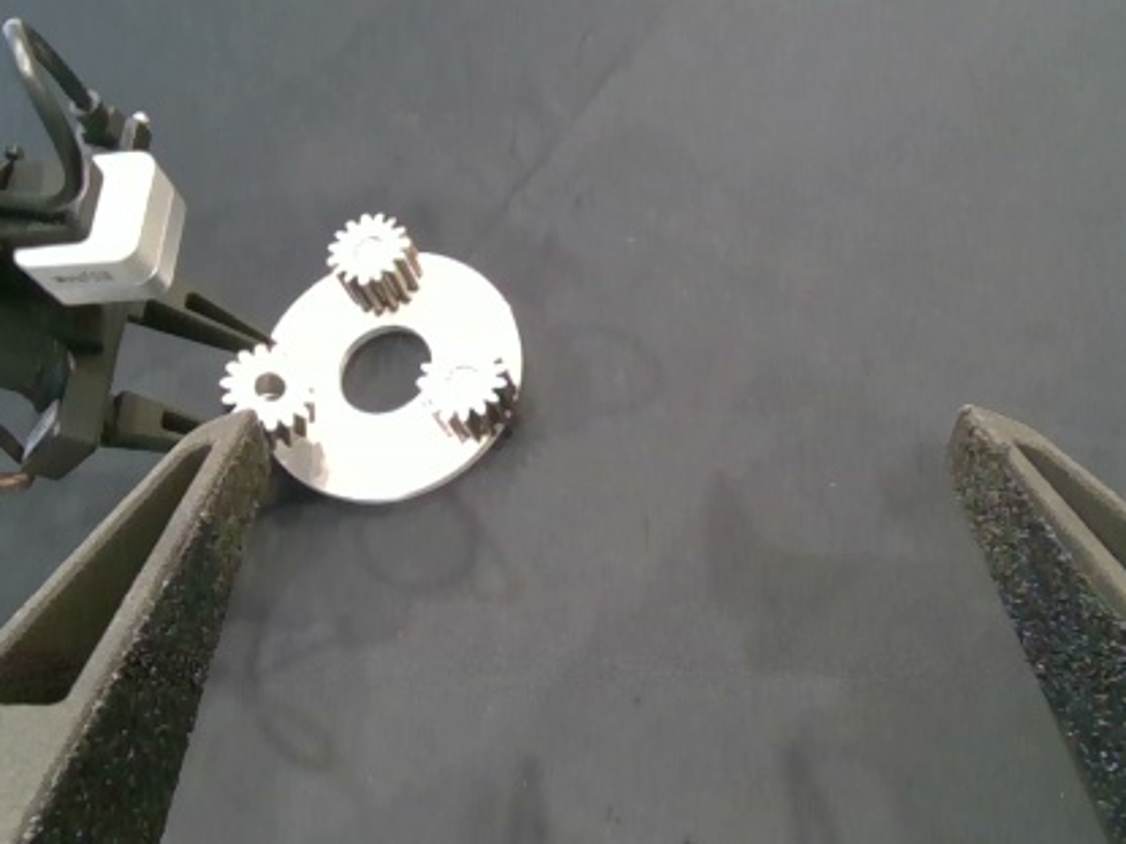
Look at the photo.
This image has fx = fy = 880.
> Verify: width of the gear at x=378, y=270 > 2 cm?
Yes.
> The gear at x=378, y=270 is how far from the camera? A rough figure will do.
43 cm.
